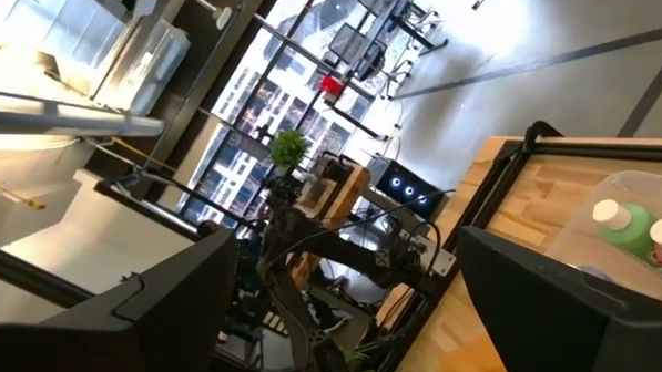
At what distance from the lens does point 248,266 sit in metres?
2.074

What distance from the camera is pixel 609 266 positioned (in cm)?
50.1

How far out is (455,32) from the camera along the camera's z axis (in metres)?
4.343

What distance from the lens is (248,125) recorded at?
13.735 feet

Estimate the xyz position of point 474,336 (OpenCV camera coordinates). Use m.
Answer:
(0.264, 0.277, 0.671)

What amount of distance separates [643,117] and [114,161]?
184.61 inches

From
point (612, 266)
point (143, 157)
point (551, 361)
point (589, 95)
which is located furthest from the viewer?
point (143, 157)

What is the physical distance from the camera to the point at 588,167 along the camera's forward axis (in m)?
0.654

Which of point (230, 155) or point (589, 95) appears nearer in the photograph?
point (589, 95)

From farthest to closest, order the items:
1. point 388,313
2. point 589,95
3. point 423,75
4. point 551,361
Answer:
point 423,75 > point 589,95 > point 388,313 > point 551,361

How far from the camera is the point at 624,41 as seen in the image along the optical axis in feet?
6.433

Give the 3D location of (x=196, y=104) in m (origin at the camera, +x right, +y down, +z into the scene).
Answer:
(-1.538, -0.935, 4.088)

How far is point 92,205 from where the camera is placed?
4.192 meters

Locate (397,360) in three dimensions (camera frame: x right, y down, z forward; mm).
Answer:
(147, 387, 803)

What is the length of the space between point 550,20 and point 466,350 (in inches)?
116.45

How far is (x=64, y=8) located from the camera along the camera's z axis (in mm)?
2033

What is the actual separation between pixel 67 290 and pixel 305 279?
1.229m

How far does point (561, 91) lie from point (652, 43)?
0.449 m

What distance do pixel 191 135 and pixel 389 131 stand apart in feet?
7.704

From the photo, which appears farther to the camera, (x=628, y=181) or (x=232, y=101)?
(x=232, y=101)

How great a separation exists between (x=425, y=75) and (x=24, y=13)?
12.954 feet

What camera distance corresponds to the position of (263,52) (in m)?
4.153

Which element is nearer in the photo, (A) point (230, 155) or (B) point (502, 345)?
(B) point (502, 345)
